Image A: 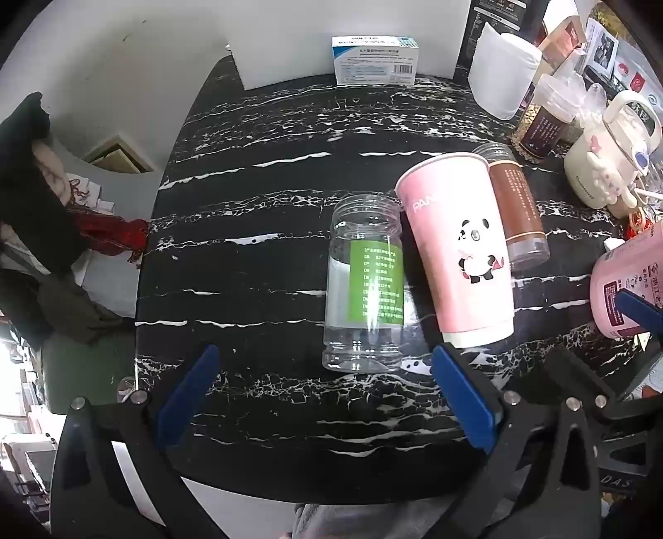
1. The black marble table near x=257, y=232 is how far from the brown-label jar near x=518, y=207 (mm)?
252 millimetres
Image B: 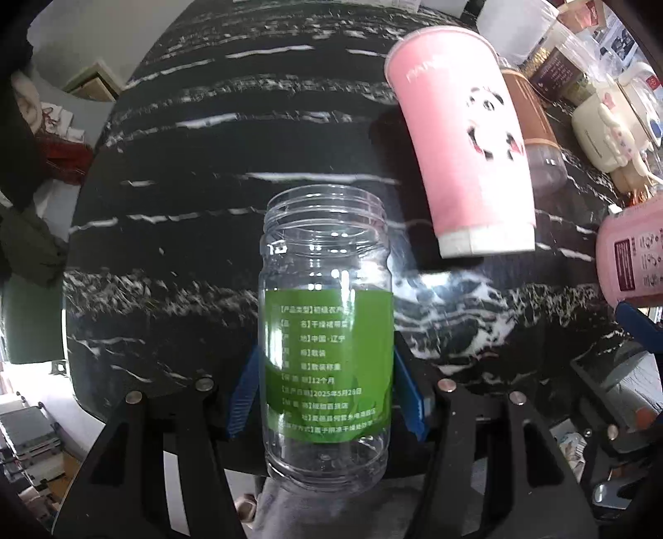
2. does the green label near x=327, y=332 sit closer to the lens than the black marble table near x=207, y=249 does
Yes
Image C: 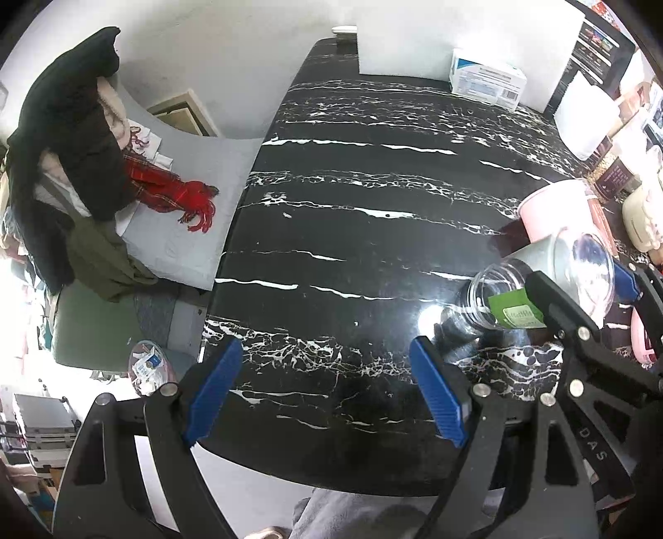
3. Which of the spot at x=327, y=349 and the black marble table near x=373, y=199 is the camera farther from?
The black marble table near x=373, y=199
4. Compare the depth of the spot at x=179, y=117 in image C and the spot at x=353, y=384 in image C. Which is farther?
The spot at x=179, y=117 in image C
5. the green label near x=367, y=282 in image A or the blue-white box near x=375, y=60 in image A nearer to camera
The green label
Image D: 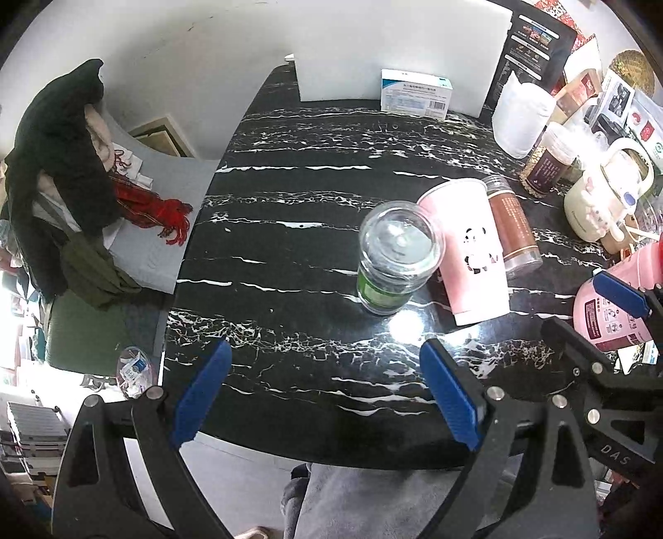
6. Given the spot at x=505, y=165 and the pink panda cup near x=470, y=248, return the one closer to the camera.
The pink panda cup near x=470, y=248
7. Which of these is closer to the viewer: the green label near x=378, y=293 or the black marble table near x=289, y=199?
The green label
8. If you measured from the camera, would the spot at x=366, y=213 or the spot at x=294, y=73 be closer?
The spot at x=366, y=213
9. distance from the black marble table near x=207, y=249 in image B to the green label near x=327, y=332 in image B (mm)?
115 millimetres
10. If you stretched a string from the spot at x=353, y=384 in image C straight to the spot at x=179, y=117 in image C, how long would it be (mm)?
958 millimetres
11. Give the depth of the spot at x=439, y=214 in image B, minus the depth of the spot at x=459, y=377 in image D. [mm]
47 millimetres
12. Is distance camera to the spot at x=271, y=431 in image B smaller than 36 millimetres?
No
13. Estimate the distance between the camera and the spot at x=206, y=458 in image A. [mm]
190 millimetres
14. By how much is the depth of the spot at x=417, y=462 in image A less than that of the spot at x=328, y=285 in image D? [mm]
115 millimetres
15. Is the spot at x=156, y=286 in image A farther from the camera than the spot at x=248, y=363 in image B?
Yes
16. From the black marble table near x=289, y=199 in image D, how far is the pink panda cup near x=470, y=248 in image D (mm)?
234 millimetres
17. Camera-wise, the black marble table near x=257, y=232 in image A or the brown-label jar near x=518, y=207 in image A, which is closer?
The brown-label jar
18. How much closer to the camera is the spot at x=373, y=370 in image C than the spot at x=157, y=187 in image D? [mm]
516 millimetres
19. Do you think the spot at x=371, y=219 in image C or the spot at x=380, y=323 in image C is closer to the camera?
The spot at x=380, y=323 in image C
